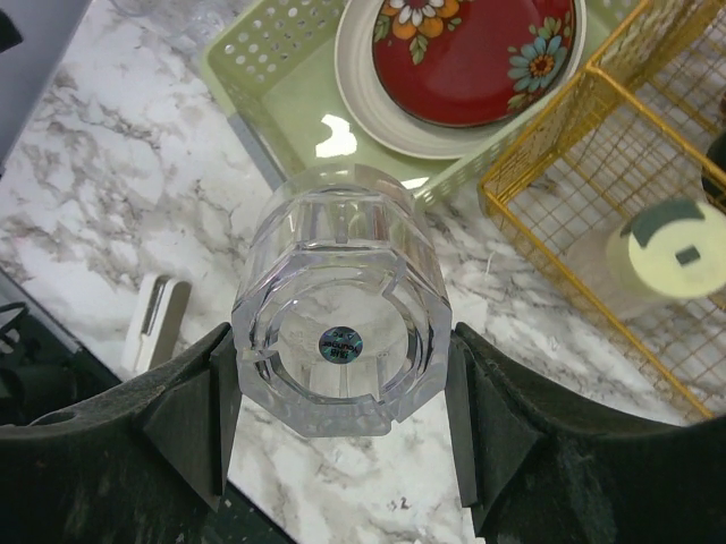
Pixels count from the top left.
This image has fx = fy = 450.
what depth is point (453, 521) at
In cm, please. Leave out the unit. 36.4
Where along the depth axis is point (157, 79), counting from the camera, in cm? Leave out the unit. 47.5
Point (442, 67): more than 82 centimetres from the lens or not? No
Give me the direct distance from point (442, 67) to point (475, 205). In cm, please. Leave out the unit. 11.9
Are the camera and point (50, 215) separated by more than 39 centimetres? Yes
